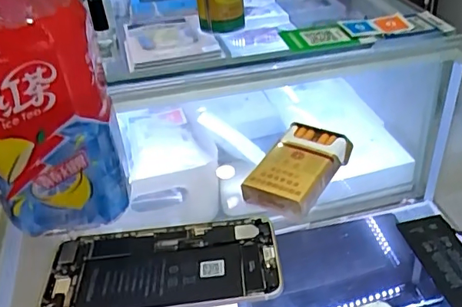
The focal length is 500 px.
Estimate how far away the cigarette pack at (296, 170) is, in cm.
42.1
